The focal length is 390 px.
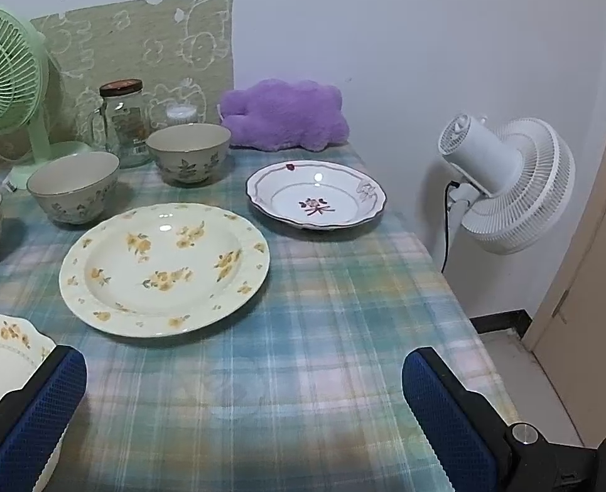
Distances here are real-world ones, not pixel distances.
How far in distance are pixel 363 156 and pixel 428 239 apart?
31.8cm

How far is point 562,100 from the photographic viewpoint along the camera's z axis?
32.01 inches

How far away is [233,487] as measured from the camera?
0.717 ft

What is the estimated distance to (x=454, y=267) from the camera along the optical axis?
1.089 meters

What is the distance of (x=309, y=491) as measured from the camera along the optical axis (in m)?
0.221

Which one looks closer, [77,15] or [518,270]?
[77,15]

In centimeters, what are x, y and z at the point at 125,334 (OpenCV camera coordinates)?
(-13.7, 7.1, 27.5)

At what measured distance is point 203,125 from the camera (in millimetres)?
579

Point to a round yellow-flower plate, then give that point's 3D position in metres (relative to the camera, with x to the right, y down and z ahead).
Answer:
(162, 267), at (-0.146, 0.023, 0.386)

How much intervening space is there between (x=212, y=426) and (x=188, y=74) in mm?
623

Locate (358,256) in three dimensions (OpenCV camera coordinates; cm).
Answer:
(6.3, 1.2, 43.6)

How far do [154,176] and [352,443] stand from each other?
49.0 centimetres

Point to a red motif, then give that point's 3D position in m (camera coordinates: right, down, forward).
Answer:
(314, 202), at (0.017, -0.058, 0.521)

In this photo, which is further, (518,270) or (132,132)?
(518,270)

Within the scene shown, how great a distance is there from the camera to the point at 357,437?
0.258 meters

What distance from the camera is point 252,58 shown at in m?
0.660

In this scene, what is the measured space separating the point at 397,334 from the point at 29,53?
0.579 metres

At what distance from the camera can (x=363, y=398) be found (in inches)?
11.27

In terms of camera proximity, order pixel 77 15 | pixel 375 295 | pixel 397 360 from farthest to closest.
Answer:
pixel 77 15 → pixel 375 295 → pixel 397 360

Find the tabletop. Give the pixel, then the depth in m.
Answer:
(309, 412), 0.274 m
